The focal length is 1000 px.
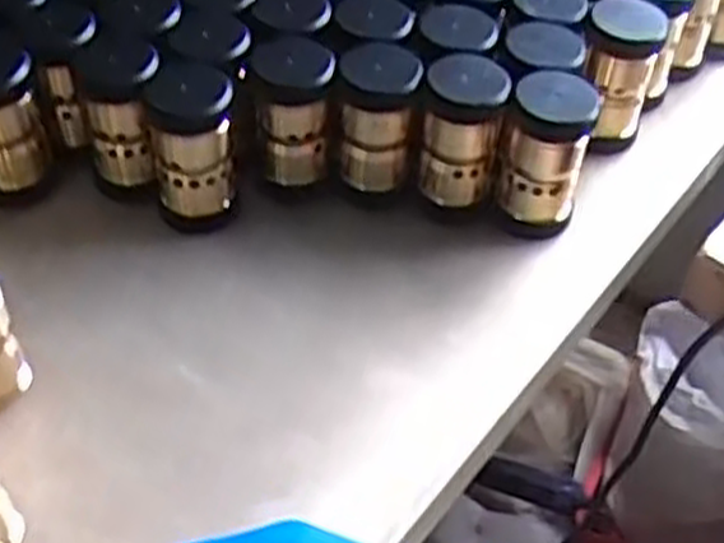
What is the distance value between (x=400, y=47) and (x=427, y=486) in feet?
0.747

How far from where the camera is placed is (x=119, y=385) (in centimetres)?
48.9

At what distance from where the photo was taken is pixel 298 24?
0.544m

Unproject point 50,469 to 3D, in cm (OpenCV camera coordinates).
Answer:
(-14.0, 8.9, 45.0)

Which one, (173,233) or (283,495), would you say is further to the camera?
(173,233)

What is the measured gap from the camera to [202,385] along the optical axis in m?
0.487

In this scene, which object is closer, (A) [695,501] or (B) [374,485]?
(B) [374,485]

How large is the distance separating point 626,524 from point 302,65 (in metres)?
0.741

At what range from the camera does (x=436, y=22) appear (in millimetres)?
542

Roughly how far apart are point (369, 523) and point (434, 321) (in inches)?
4.61

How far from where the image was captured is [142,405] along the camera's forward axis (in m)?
0.483

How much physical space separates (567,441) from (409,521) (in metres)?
0.826

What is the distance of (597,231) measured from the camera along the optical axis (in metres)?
0.649

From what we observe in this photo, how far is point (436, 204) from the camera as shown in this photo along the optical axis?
1.824 ft

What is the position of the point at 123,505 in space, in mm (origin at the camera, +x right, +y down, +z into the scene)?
(-105, 103, 442)

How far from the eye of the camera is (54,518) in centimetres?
43.6

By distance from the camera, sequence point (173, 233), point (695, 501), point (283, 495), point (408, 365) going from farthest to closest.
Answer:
point (695, 501) > point (173, 233) > point (408, 365) > point (283, 495)

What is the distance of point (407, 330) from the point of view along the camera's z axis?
0.506m

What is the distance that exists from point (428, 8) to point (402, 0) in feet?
0.051

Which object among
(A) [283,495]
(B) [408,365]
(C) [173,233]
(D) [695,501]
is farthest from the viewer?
(D) [695,501]

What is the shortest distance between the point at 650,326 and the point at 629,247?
16.16 inches

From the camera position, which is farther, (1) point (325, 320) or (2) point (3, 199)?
(2) point (3, 199)

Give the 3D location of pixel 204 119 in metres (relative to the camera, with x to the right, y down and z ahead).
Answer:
(-0.077, -0.075, 0.493)
